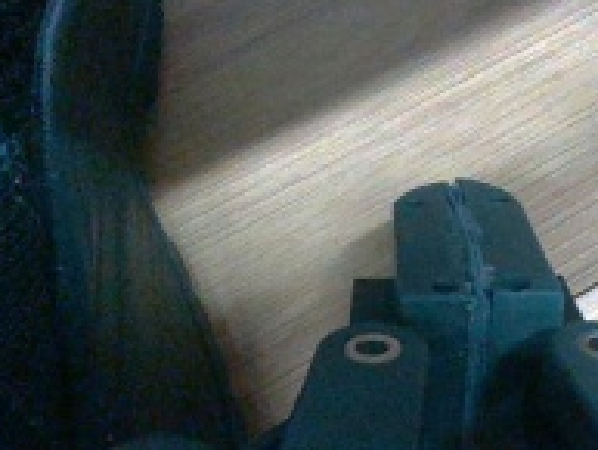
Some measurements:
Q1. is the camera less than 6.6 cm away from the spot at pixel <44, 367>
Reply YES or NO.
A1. NO

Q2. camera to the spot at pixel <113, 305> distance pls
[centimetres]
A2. 9.0 cm

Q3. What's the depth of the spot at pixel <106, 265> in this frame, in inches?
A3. 3.6 in

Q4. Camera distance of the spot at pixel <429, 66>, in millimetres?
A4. 137 mm

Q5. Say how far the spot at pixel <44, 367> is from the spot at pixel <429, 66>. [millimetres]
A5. 91 mm

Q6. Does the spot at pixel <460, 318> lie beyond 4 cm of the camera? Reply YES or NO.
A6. YES

